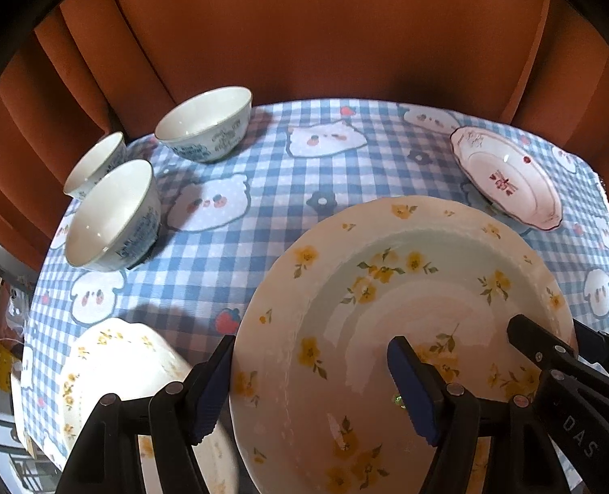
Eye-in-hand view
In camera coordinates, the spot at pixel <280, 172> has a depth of 27.2cm.
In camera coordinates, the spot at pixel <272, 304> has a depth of 11.4cm.
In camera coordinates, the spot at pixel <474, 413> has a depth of 5.1cm.
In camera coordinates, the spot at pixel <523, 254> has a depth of 11.5cm.
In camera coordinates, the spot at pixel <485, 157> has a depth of 25.9cm.
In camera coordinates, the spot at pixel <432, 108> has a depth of 32.7cm.
